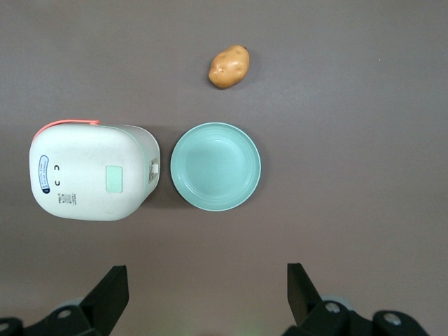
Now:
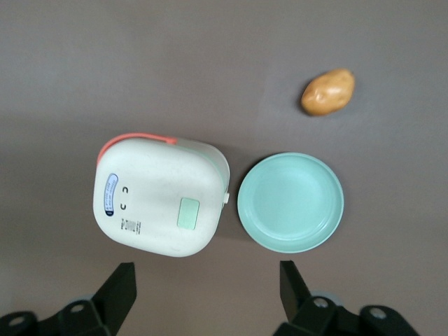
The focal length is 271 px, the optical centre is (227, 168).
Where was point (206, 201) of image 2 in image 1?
[128, 166]
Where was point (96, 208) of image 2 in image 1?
[34, 188]
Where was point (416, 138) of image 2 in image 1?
[311, 96]
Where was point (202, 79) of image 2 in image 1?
[123, 70]
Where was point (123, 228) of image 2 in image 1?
[61, 202]
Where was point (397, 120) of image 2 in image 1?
[293, 82]
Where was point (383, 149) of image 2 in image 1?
[286, 109]
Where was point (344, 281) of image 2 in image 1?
[277, 228]
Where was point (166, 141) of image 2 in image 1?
[89, 123]
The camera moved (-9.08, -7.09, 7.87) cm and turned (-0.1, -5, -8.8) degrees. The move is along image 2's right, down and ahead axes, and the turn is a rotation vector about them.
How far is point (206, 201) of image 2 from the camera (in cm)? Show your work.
In image 1: (128, 166)
Lens distortion: small
Without the rotation = (128, 166) rotated by (0.1, 5, 8.8) degrees = (155, 153)
Shift in x = 155 − 206 = -51 px
Pixels from centre = 155 − 227 = -72 px
Depth = (focal length × move right − pixels from centre × move ahead) ÷ shift = (271 × (-9.08) − (-72) × 7.87) ÷ (-51) = (-2460.68 − (-566.64)) ÷ (-51) = -1894.04 ÷ (-51) = 37.1 cm
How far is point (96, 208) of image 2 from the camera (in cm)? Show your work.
In image 1: (34, 188)
Lens distortion: small
Without the rotation = (34, 188) rotated by (0.1, 5, 8.8) degrees = (67, 160)
Shift in y = 160 − 208 = -48 px
Pixels from centre = 160 − 168 = -8 px
Depth = (focal length × move down − pixels from centre × move ahead) ÷ shift = (271 × (-7.09) − (-8) × 7.87) ÷ (-48) = (-1921.39 − (-62.96)) ÷ (-48) = -1858.43 ÷ (-48) = 38.7 cm
